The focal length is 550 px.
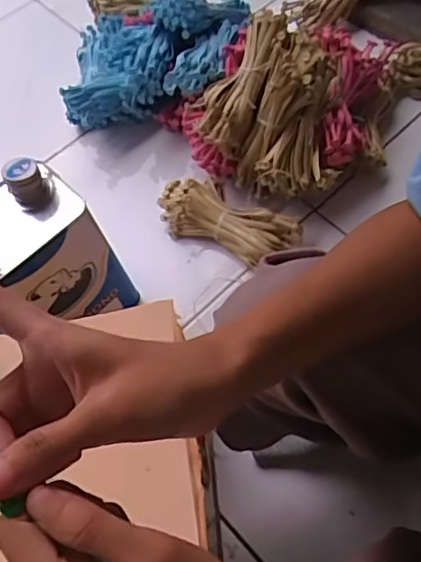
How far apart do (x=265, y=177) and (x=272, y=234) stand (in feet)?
0.265

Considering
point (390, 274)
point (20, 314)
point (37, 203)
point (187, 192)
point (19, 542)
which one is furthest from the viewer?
point (187, 192)

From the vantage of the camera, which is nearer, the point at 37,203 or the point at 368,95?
the point at 37,203

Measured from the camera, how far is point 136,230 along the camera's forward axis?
106.7 cm

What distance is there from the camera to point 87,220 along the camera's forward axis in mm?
616

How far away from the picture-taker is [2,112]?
1.378m

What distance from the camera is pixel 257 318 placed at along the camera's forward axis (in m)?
0.279

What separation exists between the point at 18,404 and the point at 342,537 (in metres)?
0.508

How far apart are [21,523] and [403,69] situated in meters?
0.881

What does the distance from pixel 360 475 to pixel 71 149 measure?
687 mm

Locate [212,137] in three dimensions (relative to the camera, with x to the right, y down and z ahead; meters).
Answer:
(0.003, -0.194, 0.747)

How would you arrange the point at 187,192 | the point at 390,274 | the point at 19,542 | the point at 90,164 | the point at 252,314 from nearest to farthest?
the point at 19,542 → the point at 252,314 → the point at 390,274 → the point at 187,192 → the point at 90,164

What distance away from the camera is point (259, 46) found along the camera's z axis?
2.446 feet

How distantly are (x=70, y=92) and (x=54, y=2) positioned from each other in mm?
406

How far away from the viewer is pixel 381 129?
0.862 metres

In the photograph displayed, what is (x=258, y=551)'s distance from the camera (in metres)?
0.644

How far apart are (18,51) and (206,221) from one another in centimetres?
69.5

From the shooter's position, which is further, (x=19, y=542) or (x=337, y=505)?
(x=337, y=505)

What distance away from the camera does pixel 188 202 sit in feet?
2.616

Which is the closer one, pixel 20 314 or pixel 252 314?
pixel 20 314

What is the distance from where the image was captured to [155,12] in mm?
835

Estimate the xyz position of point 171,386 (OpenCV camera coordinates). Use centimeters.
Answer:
(-1.6, 4.4, 23.7)

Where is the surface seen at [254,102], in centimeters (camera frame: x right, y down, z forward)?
(6.1, -24.3, 74.5)
